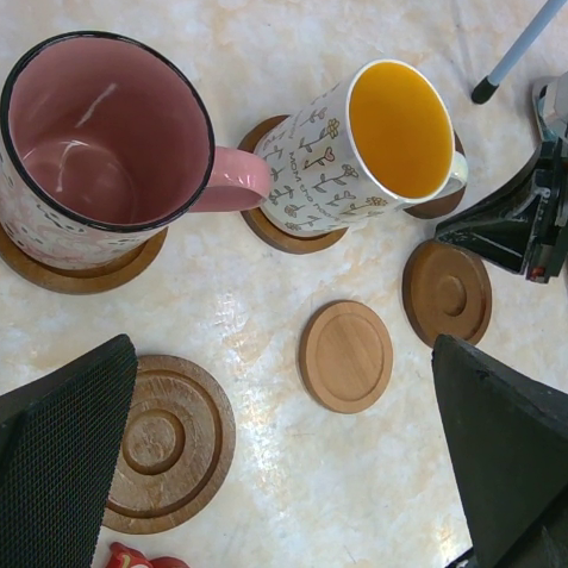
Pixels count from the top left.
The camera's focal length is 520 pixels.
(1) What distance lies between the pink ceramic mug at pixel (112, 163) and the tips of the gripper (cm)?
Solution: 22.2 cm
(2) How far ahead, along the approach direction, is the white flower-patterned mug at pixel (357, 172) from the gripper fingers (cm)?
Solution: 14.9 cm
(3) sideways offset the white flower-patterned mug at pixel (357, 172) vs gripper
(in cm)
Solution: right by 4.1 cm
